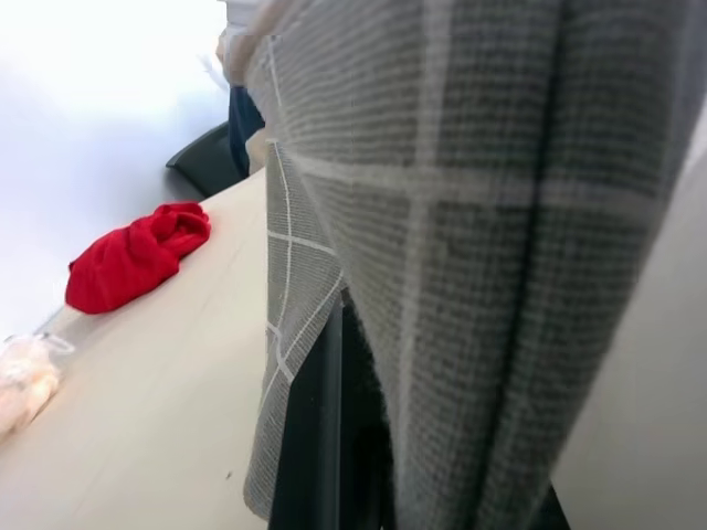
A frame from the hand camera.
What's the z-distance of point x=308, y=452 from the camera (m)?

0.060 m.

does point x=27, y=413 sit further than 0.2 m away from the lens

Yes.

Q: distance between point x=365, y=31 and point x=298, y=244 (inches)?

2.7 in.

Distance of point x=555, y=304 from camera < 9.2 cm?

Yes.

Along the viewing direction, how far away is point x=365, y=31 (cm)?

6.1 cm.

